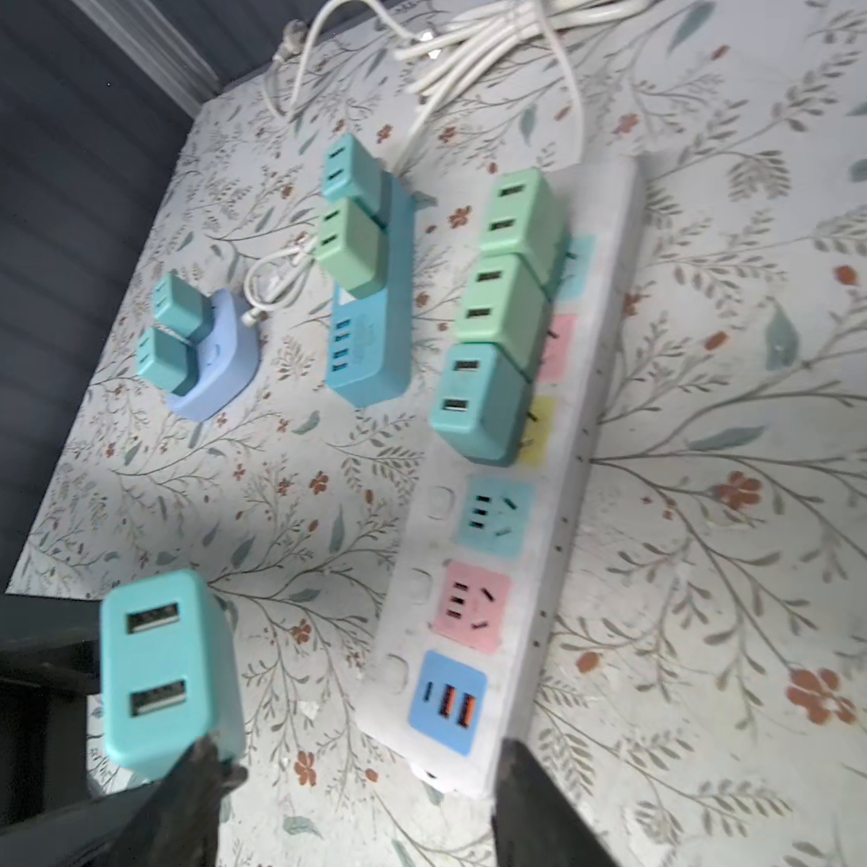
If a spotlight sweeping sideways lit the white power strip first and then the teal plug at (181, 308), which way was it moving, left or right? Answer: Left
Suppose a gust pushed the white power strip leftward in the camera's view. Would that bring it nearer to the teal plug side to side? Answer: Yes
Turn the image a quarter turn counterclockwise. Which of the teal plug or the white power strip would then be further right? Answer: The white power strip
